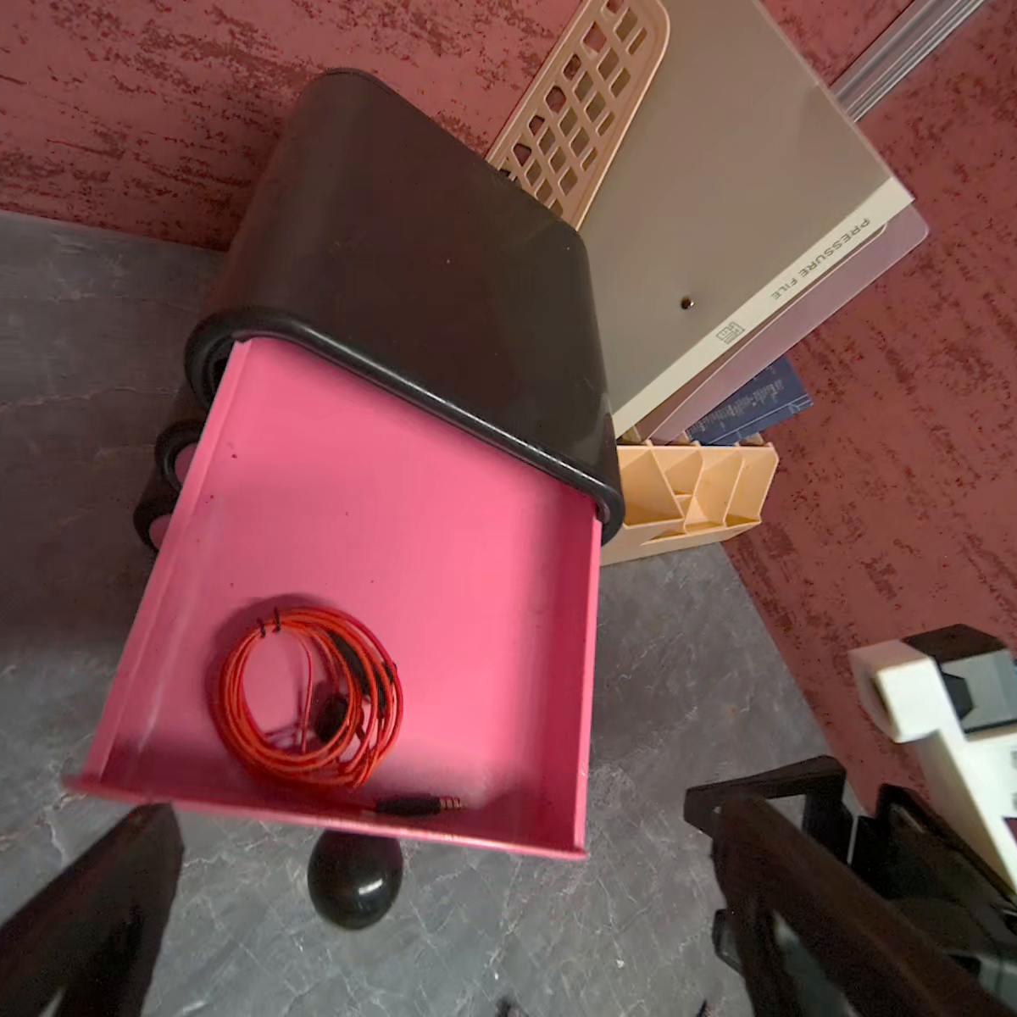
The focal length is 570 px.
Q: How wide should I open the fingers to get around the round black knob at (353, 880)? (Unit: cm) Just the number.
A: 3.0
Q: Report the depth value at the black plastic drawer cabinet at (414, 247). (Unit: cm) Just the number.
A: 24.6
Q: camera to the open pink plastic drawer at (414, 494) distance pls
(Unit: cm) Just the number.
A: 25.3
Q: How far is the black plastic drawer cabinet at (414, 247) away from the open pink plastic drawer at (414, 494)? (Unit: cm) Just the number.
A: 10.0
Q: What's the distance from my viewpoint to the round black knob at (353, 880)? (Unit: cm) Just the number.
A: 17.4
